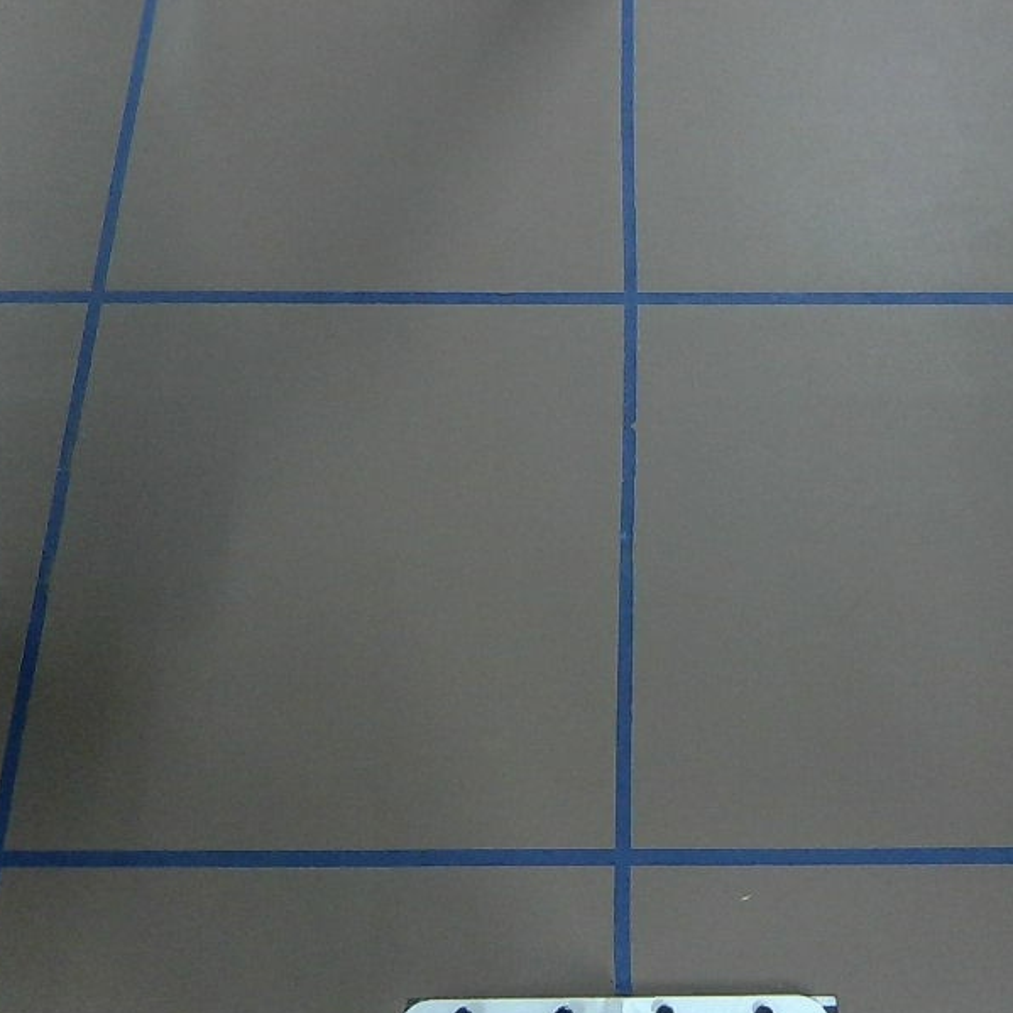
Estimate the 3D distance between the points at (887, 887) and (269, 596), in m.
0.456
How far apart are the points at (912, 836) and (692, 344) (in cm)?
37.7
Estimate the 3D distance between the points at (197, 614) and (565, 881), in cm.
31.0
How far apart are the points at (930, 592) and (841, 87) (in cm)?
42.7
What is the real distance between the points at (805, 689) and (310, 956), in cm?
35.7
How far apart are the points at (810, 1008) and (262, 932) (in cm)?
34.2
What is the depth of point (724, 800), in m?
0.771
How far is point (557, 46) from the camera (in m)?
0.983
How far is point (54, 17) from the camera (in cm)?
98.5
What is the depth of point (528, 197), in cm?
93.4
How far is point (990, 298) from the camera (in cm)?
90.3
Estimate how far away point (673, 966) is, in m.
0.736
